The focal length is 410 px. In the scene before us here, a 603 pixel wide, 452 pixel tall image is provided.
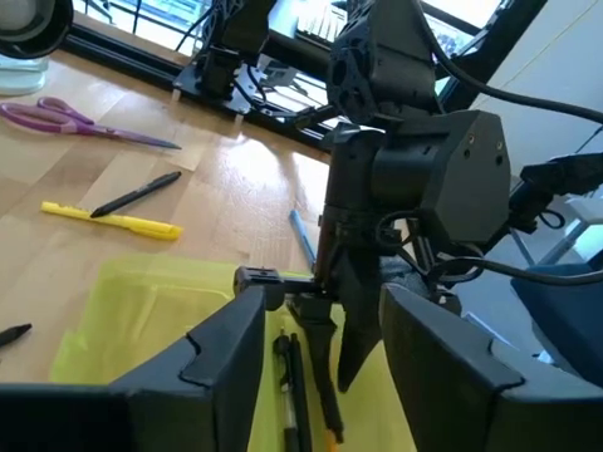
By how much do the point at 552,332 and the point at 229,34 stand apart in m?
1.279

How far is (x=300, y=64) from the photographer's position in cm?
96.9

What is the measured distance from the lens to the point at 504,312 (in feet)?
6.411

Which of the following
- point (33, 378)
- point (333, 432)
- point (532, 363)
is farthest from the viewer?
point (333, 432)

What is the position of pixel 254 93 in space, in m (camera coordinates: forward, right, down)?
(0.725, -0.086, -0.237)

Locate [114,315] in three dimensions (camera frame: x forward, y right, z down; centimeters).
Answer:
(33.4, -15.9, 7.6)

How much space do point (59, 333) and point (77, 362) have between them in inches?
1.21

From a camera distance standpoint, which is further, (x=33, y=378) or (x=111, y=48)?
(x=111, y=48)

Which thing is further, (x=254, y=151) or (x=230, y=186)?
(x=254, y=151)

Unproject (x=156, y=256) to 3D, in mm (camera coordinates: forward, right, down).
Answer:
(399, -146, 31)

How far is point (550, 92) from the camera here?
306.9 cm

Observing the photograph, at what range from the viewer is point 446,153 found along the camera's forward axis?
9.42 inches

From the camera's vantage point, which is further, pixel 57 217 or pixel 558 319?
pixel 558 319

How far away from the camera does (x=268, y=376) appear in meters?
0.351

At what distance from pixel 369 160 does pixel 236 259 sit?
8.25 inches

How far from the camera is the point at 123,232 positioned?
1.327ft

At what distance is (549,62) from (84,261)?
343.2cm

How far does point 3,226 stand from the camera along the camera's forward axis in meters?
0.349

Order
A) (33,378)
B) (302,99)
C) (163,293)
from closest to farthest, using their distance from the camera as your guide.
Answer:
(33,378), (163,293), (302,99)

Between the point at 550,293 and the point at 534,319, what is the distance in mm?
97

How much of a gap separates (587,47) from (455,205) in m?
3.418

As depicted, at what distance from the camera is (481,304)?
6.331ft

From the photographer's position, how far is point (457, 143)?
237 mm
